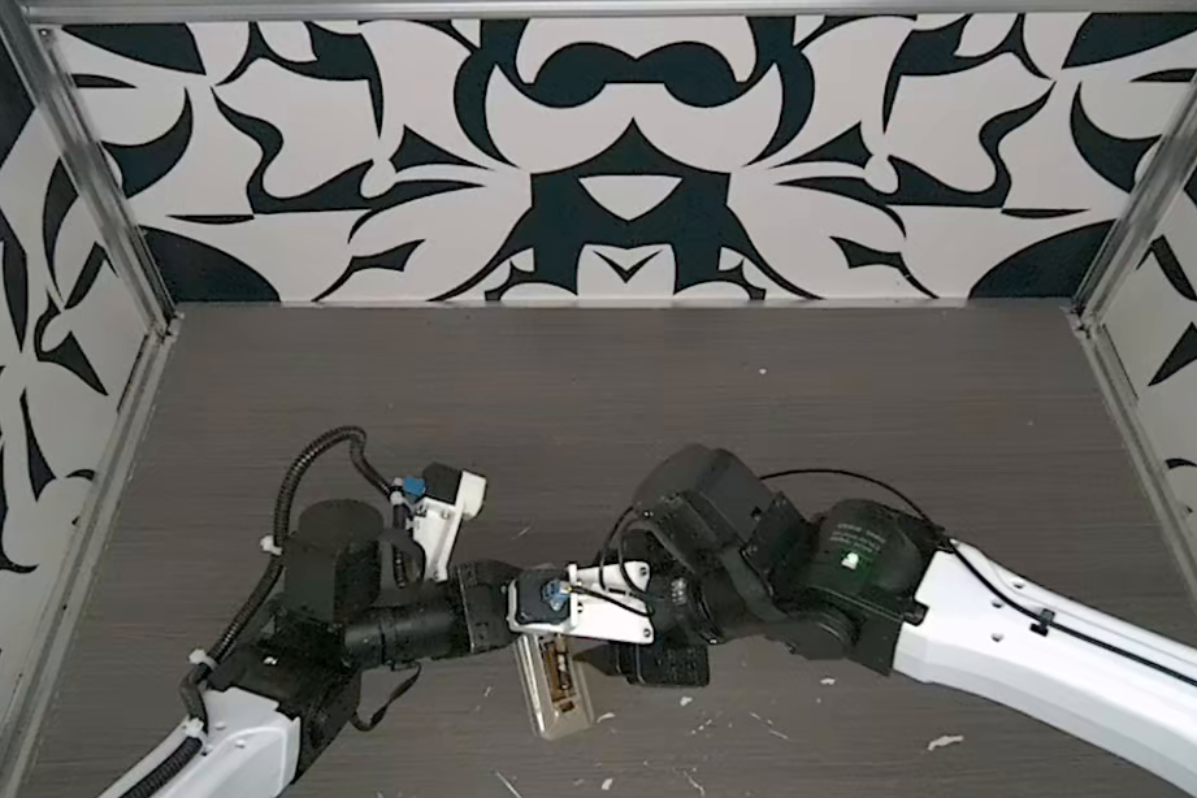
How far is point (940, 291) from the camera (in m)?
1.268
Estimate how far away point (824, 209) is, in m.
1.164
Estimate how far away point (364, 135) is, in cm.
108.6
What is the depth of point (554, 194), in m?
1.147
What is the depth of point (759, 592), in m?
0.549
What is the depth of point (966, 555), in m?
0.510
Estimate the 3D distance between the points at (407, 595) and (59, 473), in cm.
56.0
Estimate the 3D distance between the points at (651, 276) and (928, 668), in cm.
80.0
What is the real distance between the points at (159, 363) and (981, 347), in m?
1.031
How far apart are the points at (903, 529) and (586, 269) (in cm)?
75.5
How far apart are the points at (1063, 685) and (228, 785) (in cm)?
43.4
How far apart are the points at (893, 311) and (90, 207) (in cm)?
96.1
